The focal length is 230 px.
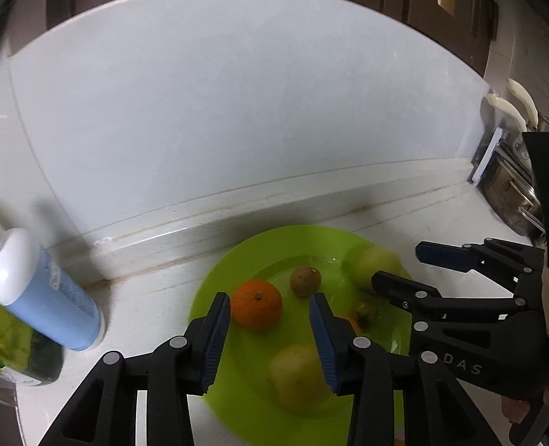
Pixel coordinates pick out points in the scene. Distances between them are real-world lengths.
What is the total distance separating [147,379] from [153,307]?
15.9cm

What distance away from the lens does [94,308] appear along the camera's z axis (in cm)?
15.9

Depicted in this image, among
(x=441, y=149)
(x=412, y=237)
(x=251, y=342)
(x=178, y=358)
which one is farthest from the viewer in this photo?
(x=441, y=149)

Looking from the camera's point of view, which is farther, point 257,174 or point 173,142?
point 257,174

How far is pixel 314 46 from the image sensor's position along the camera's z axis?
14.9cm

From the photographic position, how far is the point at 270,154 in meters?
0.21

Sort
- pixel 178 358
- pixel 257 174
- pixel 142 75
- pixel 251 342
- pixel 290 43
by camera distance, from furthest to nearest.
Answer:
1. pixel 257 174
2. pixel 251 342
3. pixel 290 43
4. pixel 142 75
5. pixel 178 358

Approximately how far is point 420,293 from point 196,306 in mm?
169

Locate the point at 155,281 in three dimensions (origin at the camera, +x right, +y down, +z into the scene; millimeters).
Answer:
(-126, 60, 218)

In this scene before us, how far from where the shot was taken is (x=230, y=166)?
0.21 metres

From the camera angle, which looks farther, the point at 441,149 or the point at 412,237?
the point at 441,149

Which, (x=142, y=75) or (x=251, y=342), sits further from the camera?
(x=251, y=342)

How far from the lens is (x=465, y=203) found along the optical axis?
360 millimetres

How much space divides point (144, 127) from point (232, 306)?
0.513ft

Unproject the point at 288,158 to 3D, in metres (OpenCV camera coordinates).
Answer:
(0.014, -0.064, 0.225)

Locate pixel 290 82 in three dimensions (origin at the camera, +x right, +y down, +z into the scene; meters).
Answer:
(0.014, -0.117, 0.168)

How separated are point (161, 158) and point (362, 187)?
0.755 ft

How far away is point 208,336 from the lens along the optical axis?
0.08 meters

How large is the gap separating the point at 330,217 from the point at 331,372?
0.24 meters

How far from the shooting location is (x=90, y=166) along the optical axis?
14.1cm

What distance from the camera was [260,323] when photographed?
0.17 metres

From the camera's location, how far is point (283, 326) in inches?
7.48

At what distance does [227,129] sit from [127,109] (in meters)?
0.08
